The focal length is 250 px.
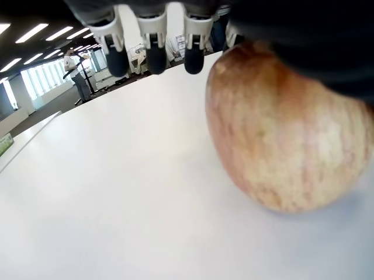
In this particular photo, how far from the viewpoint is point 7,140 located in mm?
530

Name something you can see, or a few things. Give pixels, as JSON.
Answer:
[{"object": "apple", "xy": [280, 133]}]
